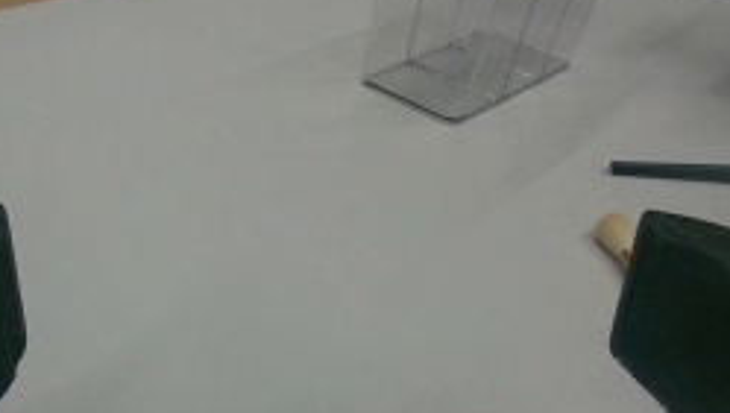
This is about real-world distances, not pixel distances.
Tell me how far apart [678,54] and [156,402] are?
40.9cm

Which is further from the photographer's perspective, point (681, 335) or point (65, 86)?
point (65, 86)

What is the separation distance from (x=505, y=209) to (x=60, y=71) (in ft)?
0.719

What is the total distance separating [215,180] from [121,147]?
4.4cm

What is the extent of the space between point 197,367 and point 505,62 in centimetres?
22.0

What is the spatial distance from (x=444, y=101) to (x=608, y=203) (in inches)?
3.42

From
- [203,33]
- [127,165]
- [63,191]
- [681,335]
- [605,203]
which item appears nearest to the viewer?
[681,335]

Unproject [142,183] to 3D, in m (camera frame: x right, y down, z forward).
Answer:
(-0.085, -0.009, 0.236)

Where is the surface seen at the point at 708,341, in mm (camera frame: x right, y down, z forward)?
(41, 16, 81)

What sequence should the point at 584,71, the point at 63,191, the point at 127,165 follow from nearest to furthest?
the point at 63,191
the point at 127,165
the point at 584,71

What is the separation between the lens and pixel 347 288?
20.6 cm

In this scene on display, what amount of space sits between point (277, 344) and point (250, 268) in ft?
0.115

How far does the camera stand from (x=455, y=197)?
26.2 cm

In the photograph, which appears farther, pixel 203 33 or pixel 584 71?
pixel 584 71

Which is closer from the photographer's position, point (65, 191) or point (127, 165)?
point (65, 191)

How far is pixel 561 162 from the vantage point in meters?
0.300

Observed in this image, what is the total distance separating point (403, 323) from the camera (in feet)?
0.649

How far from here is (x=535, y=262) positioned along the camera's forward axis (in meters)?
0.235

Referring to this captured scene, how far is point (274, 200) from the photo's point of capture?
0.241m

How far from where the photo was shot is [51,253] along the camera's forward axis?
19.5 centimetres

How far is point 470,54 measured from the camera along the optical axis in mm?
299

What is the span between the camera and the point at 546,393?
0.184 m

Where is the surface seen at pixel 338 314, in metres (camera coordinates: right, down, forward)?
(-0.008, 0.034, 0.196)
